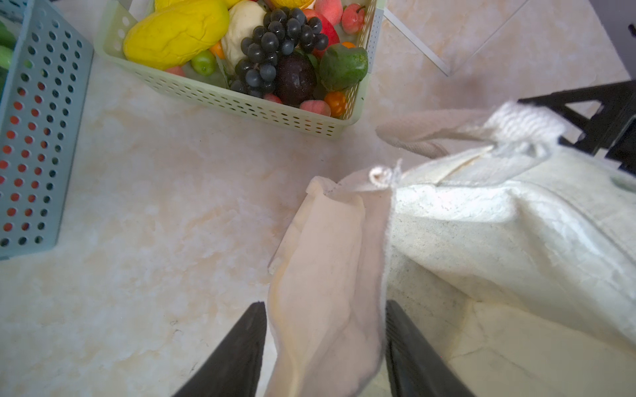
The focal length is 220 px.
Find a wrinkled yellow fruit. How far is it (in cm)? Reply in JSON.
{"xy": [180, 30], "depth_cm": 24.2}
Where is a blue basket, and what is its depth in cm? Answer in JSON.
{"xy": [63, 53], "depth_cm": 27.1}
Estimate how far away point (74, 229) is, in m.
0.288
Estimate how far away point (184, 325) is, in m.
0.286
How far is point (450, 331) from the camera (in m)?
0.311
